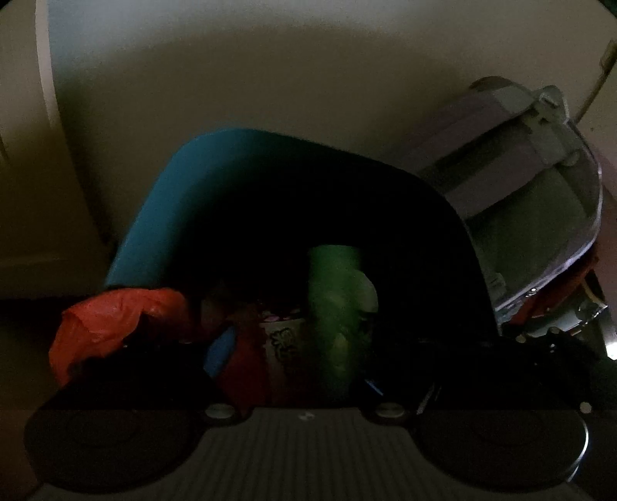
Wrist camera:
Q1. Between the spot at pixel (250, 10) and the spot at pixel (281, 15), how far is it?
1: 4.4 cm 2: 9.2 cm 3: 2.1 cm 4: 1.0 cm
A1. 1

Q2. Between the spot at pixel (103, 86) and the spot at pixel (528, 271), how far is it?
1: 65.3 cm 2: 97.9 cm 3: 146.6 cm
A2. 1

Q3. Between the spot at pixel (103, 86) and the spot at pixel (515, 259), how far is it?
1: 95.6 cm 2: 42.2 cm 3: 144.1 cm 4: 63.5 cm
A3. 4

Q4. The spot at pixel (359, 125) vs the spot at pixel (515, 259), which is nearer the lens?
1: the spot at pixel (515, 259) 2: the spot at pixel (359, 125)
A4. 1

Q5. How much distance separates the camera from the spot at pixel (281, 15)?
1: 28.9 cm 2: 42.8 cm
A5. 1

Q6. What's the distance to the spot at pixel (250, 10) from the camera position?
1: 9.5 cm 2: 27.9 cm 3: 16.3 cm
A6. 2

